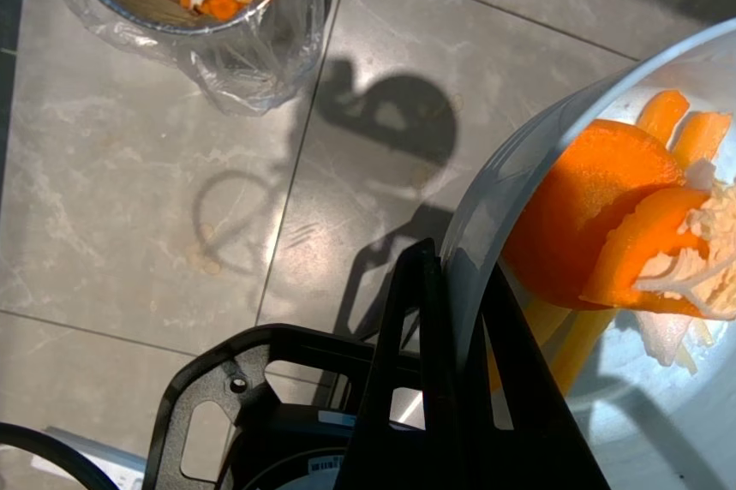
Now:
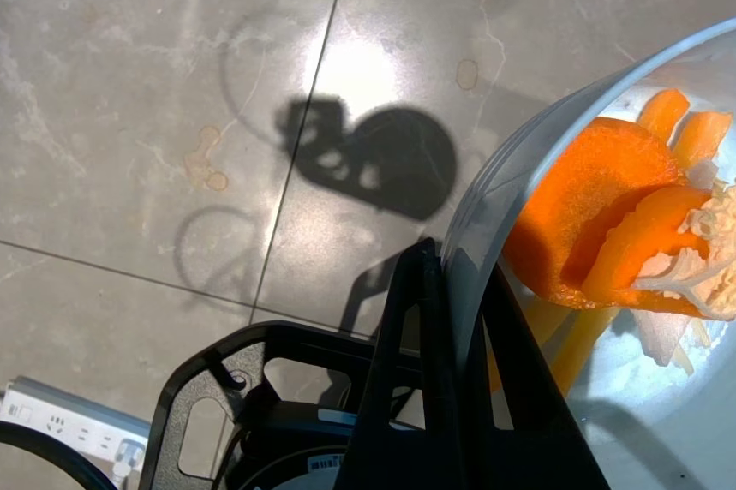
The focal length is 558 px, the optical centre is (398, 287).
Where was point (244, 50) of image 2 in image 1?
[232, 164]
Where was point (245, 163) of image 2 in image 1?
[235, 252]
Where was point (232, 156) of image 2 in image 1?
[225, 247]
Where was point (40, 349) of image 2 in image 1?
[66, 404]
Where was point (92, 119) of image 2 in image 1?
[108, 220]
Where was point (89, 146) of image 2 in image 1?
[106, 242]
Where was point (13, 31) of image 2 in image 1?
[45, 154]
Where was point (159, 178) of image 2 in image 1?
[164, 266]
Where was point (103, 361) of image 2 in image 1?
[118, 413]
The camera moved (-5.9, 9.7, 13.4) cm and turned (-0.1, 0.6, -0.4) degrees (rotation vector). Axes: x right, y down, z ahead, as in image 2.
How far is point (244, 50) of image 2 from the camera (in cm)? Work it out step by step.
In image 1: (232, 164)
Lens distortion: small
Without the rotation = (232, 164) rotated by (0.1, -0.6, 0.4) degrees = (226, 161)
Shift in y = 161 - 50 = 111 px
Pixels from centre = 161 - 287 = -126 px
Depth = (focal length * move down - pixels from centre * move ahead) / shift = (558 * 9.7 - (-126) * 13.4) / 111 = (5412.6 - (-1688.4)) / 111 = 7101 / 111 = 64.0 cm
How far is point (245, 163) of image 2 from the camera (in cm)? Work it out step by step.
In image 1: (235, 252)
Lens distortion: small
Without the rotation = (235, 252) rotated by (0.1, -0.6, 0.4) degrees = (229, 250)
Shift in y = 250 - 163 = 87 px
Pixels from centre = 250 - 287 = -37 px
Depth = (focal length * move down - pixels from centre * move ahead) / shift = (558 * 9.7 - (-37) * 13.4) / 87 = (5412.6 - (-495.8)) / 87 = 5908.4 / 87 = 67.9 cm
